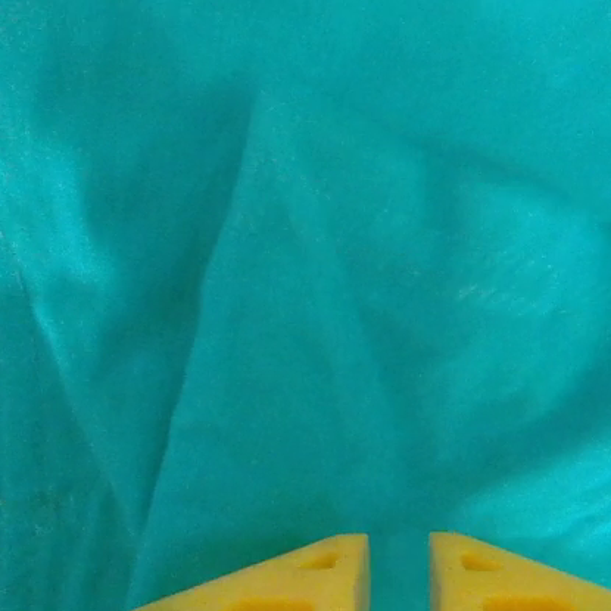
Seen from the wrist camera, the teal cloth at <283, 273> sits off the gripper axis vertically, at 43 mm up.
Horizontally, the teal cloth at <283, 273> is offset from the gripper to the left.
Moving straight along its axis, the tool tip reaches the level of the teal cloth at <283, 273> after 20 mm.
